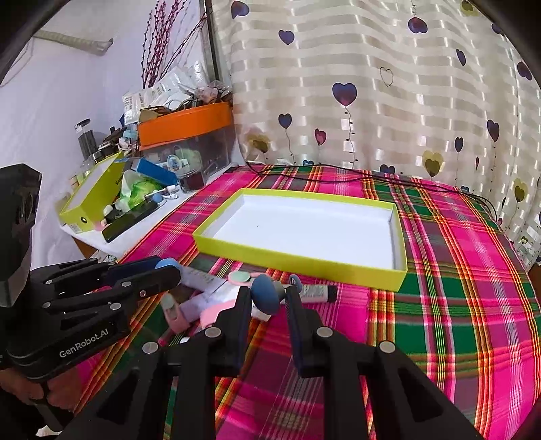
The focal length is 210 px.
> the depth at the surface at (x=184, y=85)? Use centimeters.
46.8 cm.
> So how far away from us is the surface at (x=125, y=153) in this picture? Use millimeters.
652 mm.
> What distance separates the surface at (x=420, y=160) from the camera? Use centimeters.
43.4 cm.
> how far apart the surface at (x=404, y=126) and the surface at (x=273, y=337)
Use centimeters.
56.3 cm.
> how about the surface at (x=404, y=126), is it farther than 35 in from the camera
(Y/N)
N.
